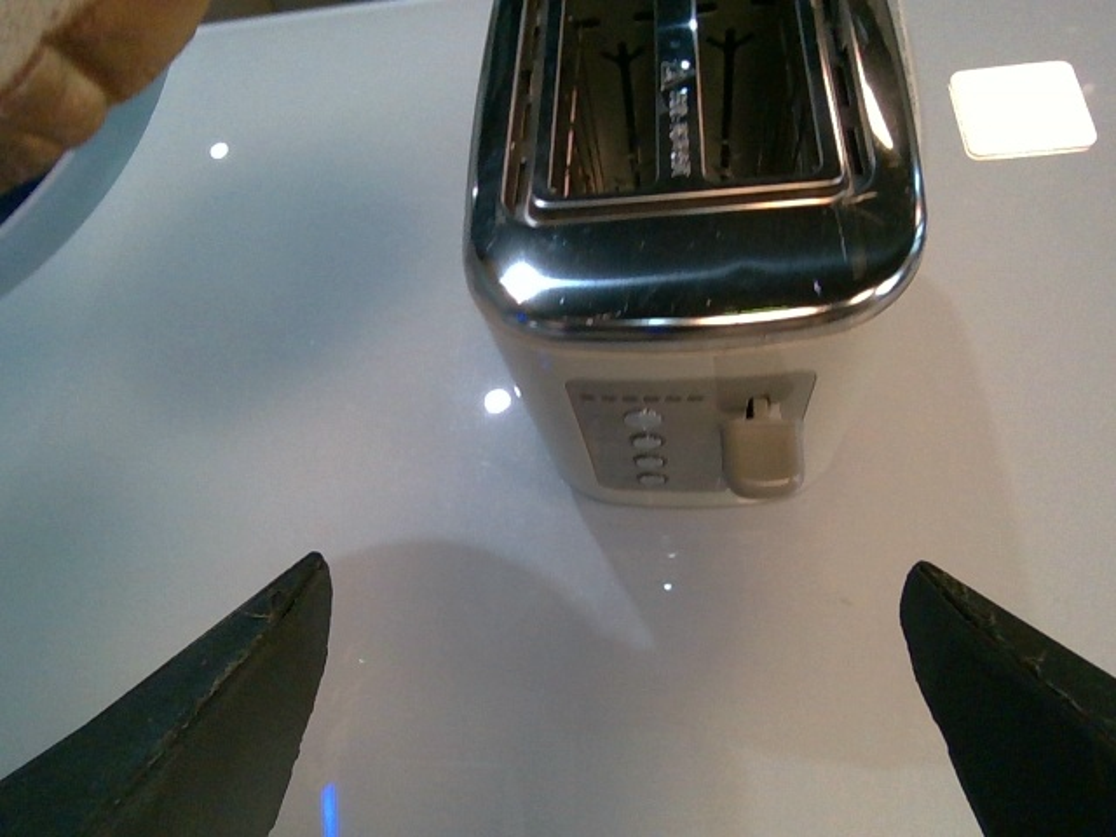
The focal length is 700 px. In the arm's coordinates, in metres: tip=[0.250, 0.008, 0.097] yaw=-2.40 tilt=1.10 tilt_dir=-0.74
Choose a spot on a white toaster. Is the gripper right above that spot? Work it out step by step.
White toaster: pixel (689, 297)
Going straight down, the gripper lands at: (662, 778)
Error right in the picture ≈ 0.021 m
Error up in the picture ≈ 0.108 m
Picture right, in the arm's axes = (cos(yaw), sin(yaw)) = (cos(-2.40), sin(-2.40)) = (-0.737, -0.675)
Picture up, in the arm's axes = (-sin(yaw), cos(yaw)) = (0.675, -0.737)
Move = error right × picture right + error up × picture up = 0.021 × (-0.737, -0.675) + 0.108 × (0.675, -0.737) = (0.057, -0.094) m
New position = tip + move = (0.250, 0.008) + (0.057, -0.094) = (0.307, -0.086) m
Distance to move = √(0.057² + (-0.094)²) = 0.110 m
Lined up (within 0.02 m)? 0.110 ≥ 0.02, so no
